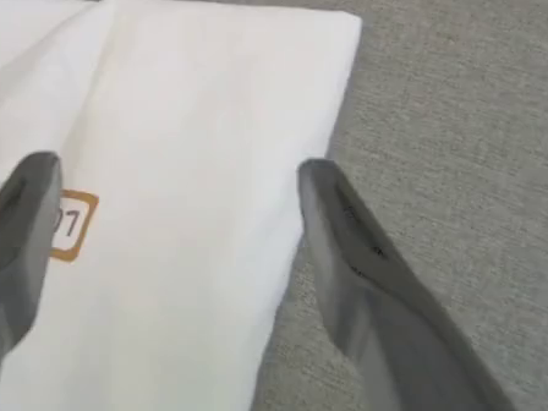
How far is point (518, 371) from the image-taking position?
0.183 meters

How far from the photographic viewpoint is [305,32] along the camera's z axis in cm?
19.9

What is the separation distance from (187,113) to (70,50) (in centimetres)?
4.6

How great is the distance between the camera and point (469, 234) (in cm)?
19.1

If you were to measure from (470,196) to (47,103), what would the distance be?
13.1cm

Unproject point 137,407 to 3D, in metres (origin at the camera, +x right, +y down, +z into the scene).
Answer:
(-0.040, 0.058, 0.180)

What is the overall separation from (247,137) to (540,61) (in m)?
0.093

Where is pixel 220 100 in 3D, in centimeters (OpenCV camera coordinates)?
(-1.6, -3.3, 18.9)

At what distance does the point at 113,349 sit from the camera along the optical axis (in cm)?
18.3

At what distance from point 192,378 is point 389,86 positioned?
0.109 meters

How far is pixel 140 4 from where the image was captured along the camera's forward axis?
205mm

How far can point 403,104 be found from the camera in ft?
0.658

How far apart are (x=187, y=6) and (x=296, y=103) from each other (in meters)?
0.053

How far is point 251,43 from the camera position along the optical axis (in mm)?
195

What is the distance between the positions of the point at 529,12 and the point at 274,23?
0.080 m

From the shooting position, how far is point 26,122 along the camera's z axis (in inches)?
6.83

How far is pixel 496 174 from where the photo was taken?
0.194 meters

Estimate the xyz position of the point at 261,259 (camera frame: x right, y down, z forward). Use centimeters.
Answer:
(-0.4, 1.6, 18.2)
